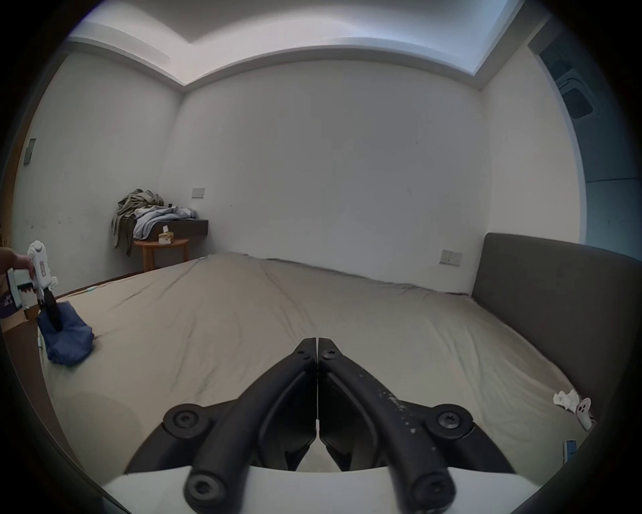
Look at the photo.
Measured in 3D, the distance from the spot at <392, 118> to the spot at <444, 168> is 54.2 centimetres.
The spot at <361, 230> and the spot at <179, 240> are 134.1 centimetres apart.
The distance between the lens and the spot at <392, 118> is 111.5 centimetres.
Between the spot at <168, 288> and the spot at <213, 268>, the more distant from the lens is the spot at <213, 268>.
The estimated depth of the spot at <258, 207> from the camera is 141.7 centimetres.
